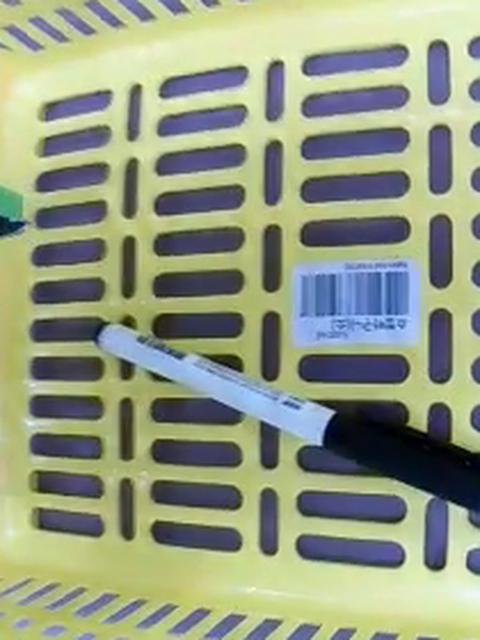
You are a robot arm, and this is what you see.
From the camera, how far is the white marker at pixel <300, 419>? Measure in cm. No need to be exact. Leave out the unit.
24

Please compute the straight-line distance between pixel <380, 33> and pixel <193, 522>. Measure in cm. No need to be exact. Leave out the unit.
17

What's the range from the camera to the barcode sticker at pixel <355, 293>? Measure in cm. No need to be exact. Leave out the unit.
24

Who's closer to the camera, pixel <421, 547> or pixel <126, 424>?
pixel <421, 547>

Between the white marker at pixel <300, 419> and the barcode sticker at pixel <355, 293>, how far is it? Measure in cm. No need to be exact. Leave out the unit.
4

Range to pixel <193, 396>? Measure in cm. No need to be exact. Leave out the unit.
27

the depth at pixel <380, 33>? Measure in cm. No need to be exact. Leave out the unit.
25

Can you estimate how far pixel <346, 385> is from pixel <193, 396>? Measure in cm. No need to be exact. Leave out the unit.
5

